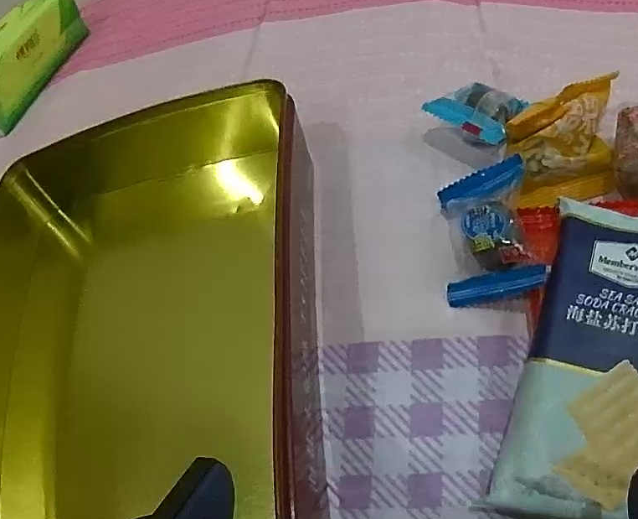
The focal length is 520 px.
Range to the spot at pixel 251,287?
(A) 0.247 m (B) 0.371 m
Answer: (A)
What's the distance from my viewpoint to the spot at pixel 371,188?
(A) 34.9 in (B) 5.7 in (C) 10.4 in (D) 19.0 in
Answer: (C)
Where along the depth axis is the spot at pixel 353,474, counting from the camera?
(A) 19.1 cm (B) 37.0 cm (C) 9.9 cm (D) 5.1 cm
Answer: (A)
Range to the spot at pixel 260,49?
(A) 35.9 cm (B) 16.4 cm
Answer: (A)
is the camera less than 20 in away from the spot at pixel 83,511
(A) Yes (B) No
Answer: (A)
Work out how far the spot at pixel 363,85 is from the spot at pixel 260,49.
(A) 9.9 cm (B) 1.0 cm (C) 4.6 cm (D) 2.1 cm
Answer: (A)
